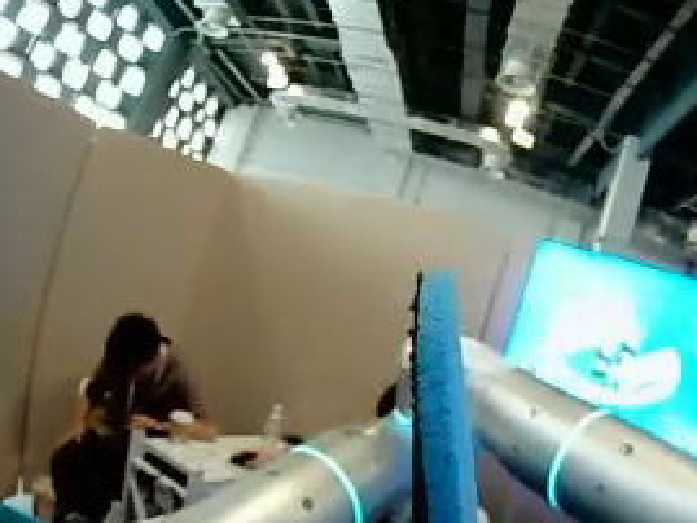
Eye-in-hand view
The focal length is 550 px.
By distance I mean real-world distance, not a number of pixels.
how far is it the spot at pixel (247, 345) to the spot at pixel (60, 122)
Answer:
The distance of the spot at pixel (247, 345) from the spot at pixel (60, 122) is about 1.41 m.
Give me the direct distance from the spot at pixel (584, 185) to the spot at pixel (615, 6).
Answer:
From the spot at pixel (584, 185) to the spot at pixel (615, 6) it is 3.04 m.
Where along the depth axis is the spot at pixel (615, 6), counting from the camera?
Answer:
In camera coordinates, the spot at pixel (615, 6) has a depth of 4.44 m.
